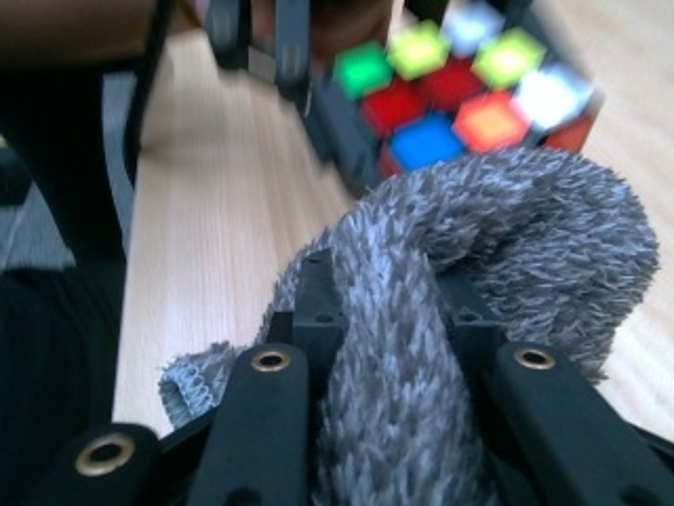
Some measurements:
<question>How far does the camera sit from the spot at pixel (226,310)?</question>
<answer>~23.3 cm</answer>
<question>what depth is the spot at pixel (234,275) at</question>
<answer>~24.8 cm</answer>
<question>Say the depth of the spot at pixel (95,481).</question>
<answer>~5.3 cm</answer>
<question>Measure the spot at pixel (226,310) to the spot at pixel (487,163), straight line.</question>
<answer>~17.3 cm</answer>
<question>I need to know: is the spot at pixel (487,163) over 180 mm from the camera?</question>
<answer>No</answer>
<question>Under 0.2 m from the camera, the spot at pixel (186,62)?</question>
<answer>No</answer>
